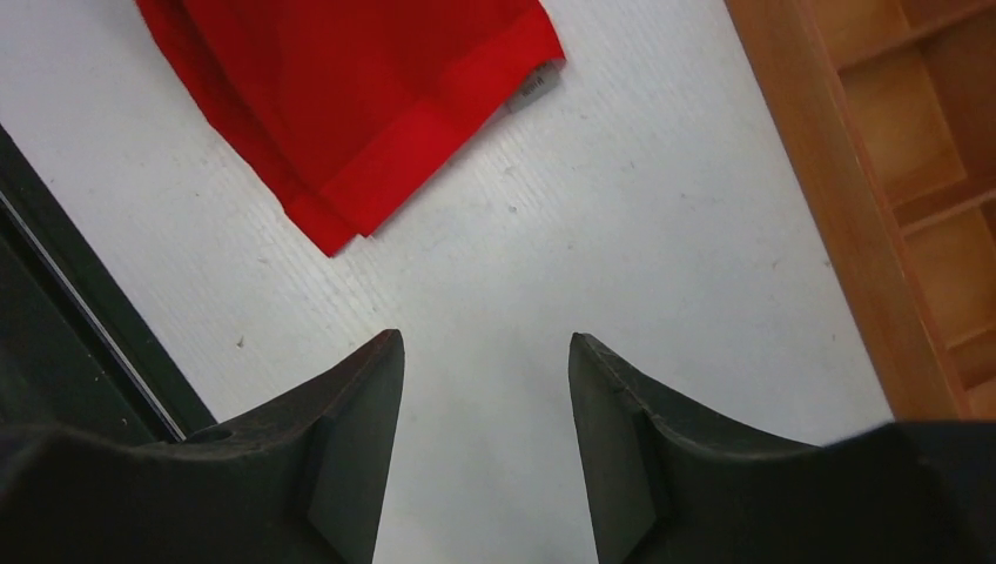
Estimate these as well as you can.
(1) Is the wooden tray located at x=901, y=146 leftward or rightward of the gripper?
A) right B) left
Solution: A) right
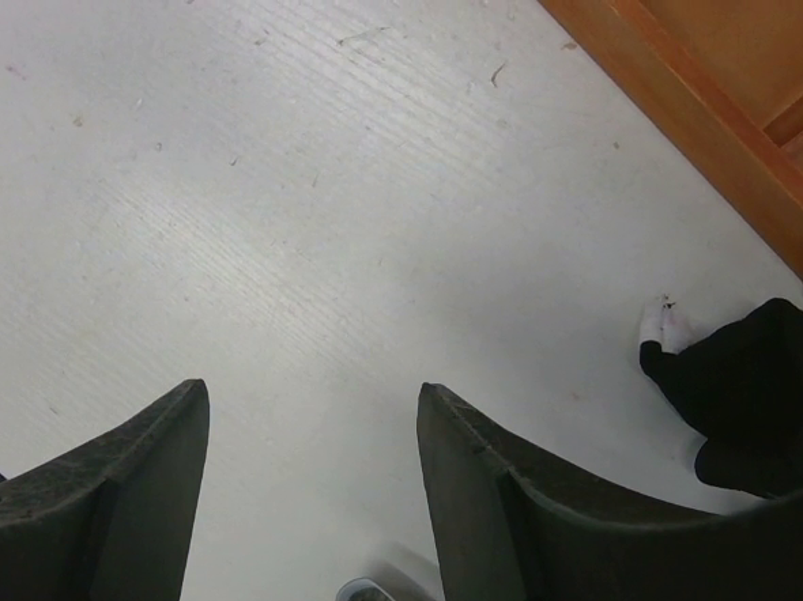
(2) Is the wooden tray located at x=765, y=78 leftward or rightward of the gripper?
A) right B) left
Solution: A) right
